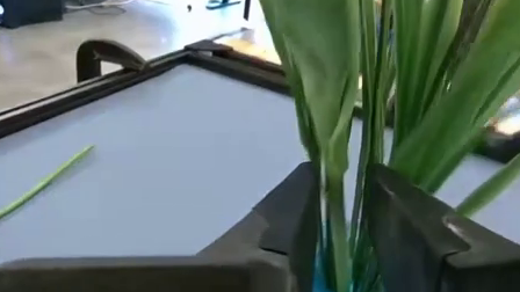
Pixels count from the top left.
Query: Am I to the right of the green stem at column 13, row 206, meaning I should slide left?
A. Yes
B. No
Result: A.
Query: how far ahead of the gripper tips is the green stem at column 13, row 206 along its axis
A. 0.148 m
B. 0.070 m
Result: A.
